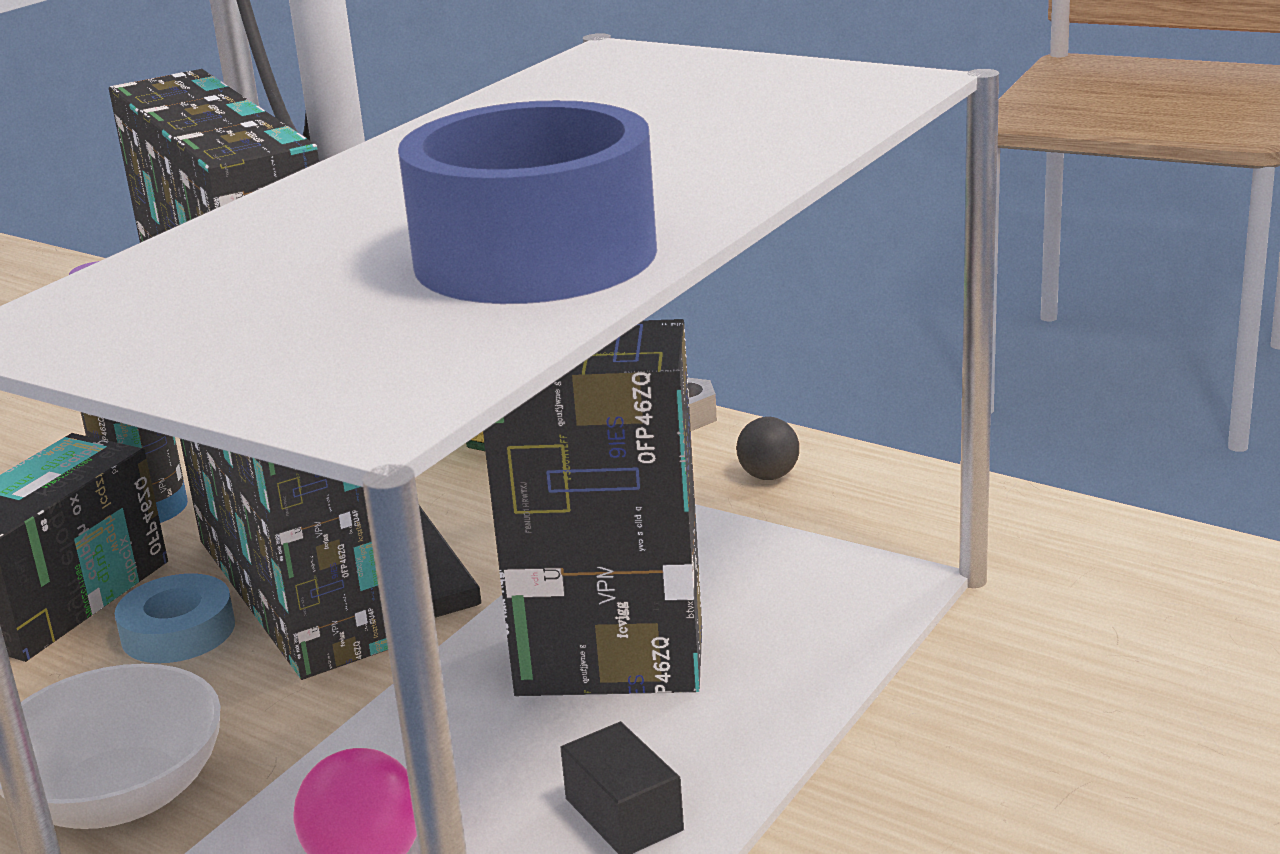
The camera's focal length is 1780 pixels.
[request] What's the camera depth reading for the point at x=330, y=746? Use a full sentence.
[reply] Relative to the camera, the point at x=330, y=746 sits at a depth of 892 millimetres.
[request] how far the point at x=1247, y=515 from the box near x=601, y=524
Use a full sentence.
[reply] The segment joining the point at x=1247, y=515 and the box near x=601, y=524 has a length of 1784 millimetres.
[request] Is the point at x=1247, y=515 or is the box near x=601, y=524 the farther one from the camera? Use a full sentence.
[reply] Between the point at x=1247, y=515 and the box near x=601, y=524, the greater distance from the camera belongs to the point at x=1247, y=515.
[request] Distance, the point at x=1018, y=233 to the ball near x=355, y=805? Use a full sentence.
[reply] Taking depth into account, the point at x=1018, y=233 and the ball near x=355, y=805 are 2855 millimetres apart.
[request] Kindly provide the distance between the point at x=330, y=746 and the point at x=487, y=589. Use a full sentence.
[reply] The straight-line distance between the point at x=330, y=746 and the point at x=487, y=589 is 166 millimetres.
[request] distance the point at x=705, y=543 and the point at x=326, y=439
Use a full sentence.
[reply] As the crow flies, the point at x=705, y=543 to the point at x=326, y=439 is 512 millimetres.
